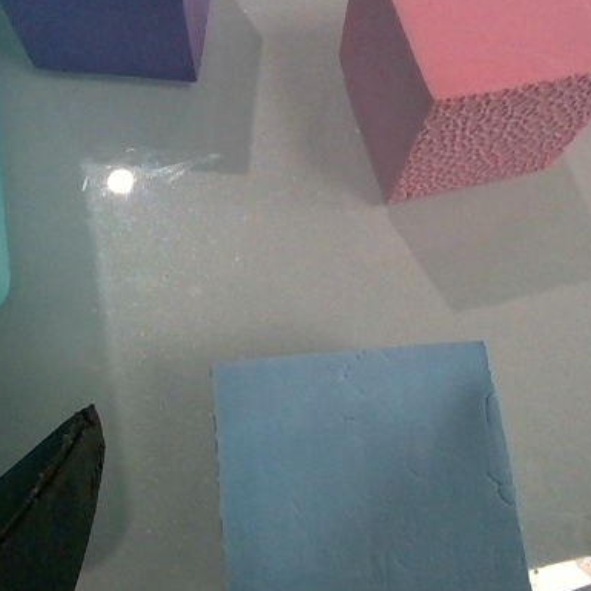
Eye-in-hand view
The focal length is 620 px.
tool tip to the blue block at (367,507) - 28 millimeters
